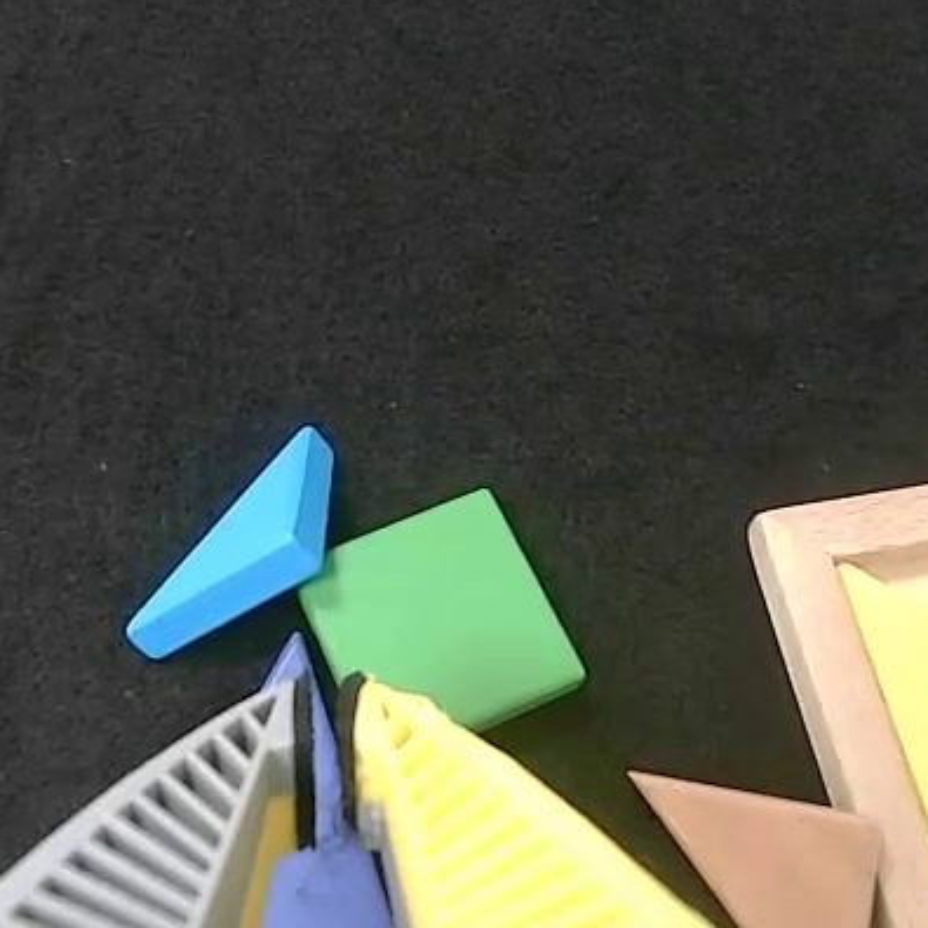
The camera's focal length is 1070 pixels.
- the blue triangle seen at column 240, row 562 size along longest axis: 1.5 inches
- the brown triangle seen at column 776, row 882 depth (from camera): 6.1 inches
